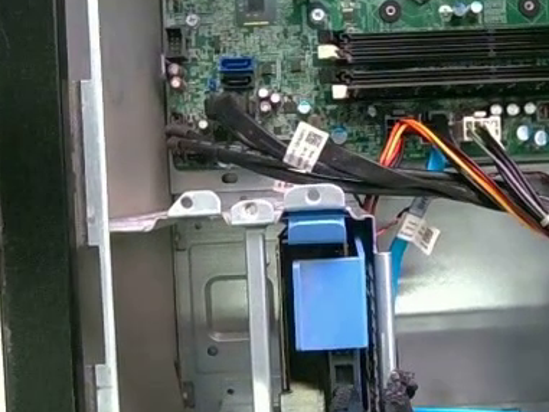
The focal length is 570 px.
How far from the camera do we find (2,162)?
0.152m

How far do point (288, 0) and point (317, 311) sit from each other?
0.195 metres

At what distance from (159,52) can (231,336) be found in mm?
158

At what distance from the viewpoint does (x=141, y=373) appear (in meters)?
0.248

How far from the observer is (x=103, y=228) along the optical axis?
15.8cm

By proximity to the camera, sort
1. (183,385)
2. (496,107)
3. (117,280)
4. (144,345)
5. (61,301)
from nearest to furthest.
(61,301) < (117,280) < (144,345) < (496,107) < (183,385)

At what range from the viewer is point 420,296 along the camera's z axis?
31.8 cm

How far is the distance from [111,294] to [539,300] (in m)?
0.249

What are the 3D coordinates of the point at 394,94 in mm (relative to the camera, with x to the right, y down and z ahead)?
(60, -56, 278)

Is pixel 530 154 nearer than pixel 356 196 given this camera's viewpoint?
No

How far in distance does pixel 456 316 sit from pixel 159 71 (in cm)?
20.9

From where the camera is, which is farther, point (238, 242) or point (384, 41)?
point (238, 242)

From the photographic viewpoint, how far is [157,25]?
0.299 meters

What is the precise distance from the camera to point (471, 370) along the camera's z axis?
0.317m

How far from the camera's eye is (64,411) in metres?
0.154

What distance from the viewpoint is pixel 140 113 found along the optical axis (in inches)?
10.21

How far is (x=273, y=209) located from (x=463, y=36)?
180 mm

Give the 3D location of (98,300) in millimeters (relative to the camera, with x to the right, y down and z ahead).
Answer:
(-46, 25, 158)

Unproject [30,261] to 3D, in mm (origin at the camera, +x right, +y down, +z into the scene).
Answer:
(-62, 14, 152)

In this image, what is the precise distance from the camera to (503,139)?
29.2 cm

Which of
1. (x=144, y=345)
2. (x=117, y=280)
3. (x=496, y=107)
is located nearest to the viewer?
(x=117, y=280)

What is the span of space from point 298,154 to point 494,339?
0.170 metres

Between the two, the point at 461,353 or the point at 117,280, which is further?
the point at 461,353
